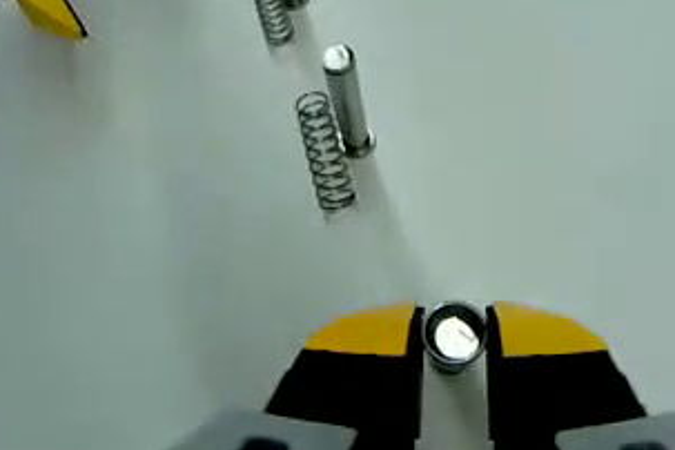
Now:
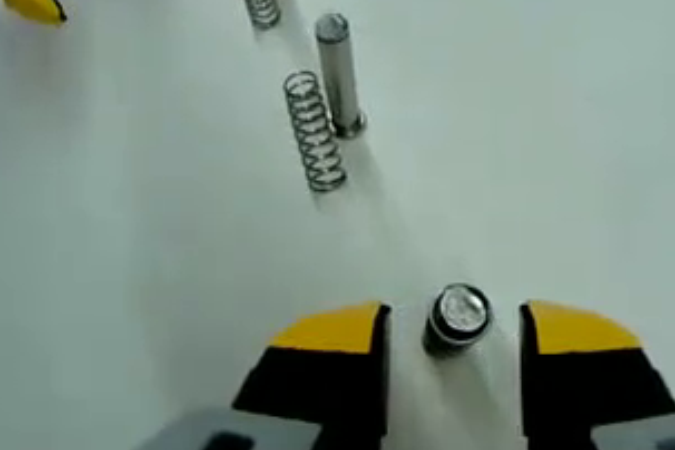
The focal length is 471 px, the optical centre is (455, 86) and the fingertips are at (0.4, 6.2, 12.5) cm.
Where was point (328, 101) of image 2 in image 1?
[338, 122]
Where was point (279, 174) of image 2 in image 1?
[291, 192]
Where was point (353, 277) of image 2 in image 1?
[363, 292]
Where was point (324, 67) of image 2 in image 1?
[332, 92]
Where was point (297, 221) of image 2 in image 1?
[308, 238]
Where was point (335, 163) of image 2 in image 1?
[344, 182]
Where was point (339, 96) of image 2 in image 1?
[348, 119]
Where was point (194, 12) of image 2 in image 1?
[211, 25]
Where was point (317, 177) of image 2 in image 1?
[327, 195]
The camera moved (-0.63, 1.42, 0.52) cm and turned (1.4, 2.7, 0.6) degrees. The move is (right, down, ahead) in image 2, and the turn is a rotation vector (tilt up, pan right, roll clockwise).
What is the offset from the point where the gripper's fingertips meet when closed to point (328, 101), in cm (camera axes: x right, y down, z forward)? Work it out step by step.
Match in image 1: (338, 122)
Lens distortion: small
With the camera's turn undone = (338, 122) rotated by (-1.4, -2.7, -0.6) degrees = (314, 136)
Parallax in y = 136 - 101 = 35 px
Pixels from centre = 136 - 86 = 50 px
Depth = (focal length * move down - pixels from centre * move ahead) / parallax = (471 * 1.42 - 50 * 0.52) / 35 = (668.82 - 26) / 35 = 642.82 / 35 = 18.4 cm
Right of the camera = (x - centre x) * depth / focal length = (328 - 455) * 18.4 / 471 = -5.0 cm
Down from the camera = (y - centre y) * depth / focal length = (101 - 86) * 18.4 / 471 = 0.6 cm
Offset = (right, down, depth) - fingertips = (-5.0, 0.6, 18.4) - (0.4, 6.2, 12.5) = (-5.4, -5.6, 5.9) cm
Would the fingertips close on that exact spot? no
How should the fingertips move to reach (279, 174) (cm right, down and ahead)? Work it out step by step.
Match in image 1: (291, 192)
Lens distortion: small
With the camera's turn undone = (291, 192) rotated by (-1.4, -2.7, -0.6) degrees = (266, 208)
Parallax in y = 208 - 174 = 34 px
Pixels from centre = 208 - 86 = 122 px
Depth = (focal length * move down - pixels from centre * move ahead) / parallax = (471 * 1.42 - 122 * 0.52) / 34 = (668.82 - 63.44) / 34 = 605.38 / 34 = 17.8 cm
Right of the camera ≈ -7.1 cm
Down from the camera ≈ 3.5 cm
Offset = (right, down, depth) - fingertips = (-7.1, 3.5, 17.8) - (0.4, 6.2, 12.5) = (-7.5, -2.7, 5.3) cm
Would the fingertips close on that exact spot? no
